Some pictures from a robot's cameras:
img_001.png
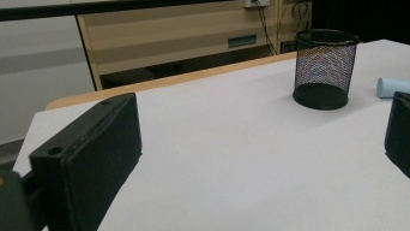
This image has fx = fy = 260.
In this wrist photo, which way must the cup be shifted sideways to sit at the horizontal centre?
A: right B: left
B
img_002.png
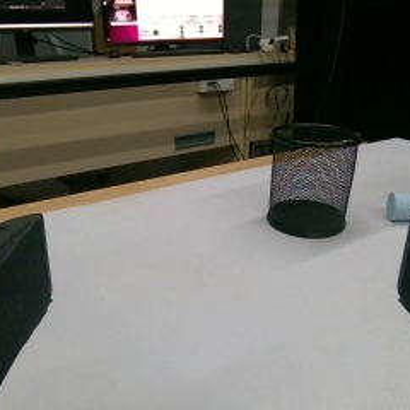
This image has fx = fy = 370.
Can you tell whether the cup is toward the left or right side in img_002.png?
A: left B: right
B
